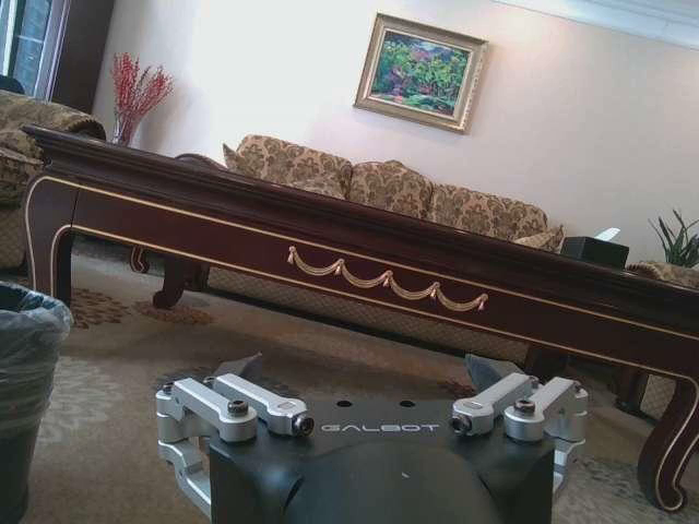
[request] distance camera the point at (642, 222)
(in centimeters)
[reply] 295.8 cm
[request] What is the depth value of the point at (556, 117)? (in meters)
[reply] 2.959 m
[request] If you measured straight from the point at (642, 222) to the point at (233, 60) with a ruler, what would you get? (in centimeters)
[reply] 307.9 cm
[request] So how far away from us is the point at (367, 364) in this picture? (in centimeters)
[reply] 160.9 cm
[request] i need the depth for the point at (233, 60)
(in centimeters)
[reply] 298.1 cm
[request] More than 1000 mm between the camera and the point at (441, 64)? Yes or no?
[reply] yes
